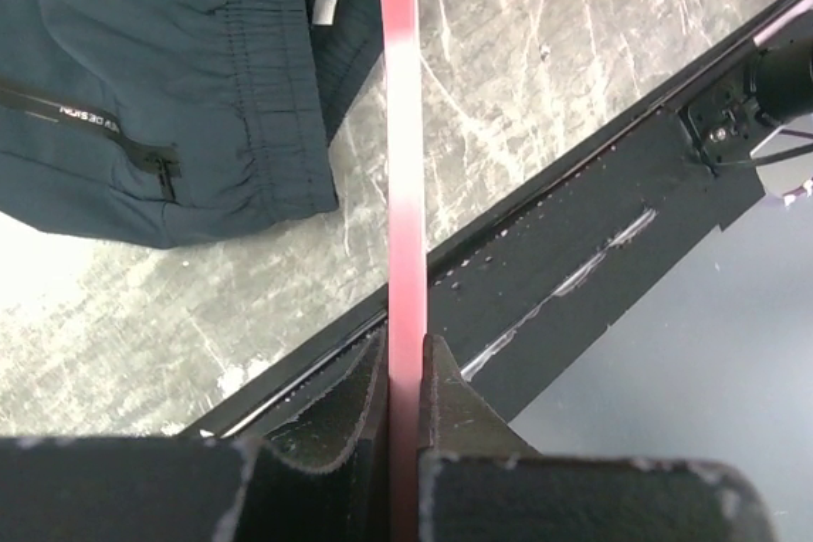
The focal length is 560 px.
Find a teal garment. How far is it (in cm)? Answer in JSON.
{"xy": [180, 36], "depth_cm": 25.5}
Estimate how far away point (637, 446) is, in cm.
45.8
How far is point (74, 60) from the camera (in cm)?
27.1
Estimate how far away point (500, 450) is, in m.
0.076
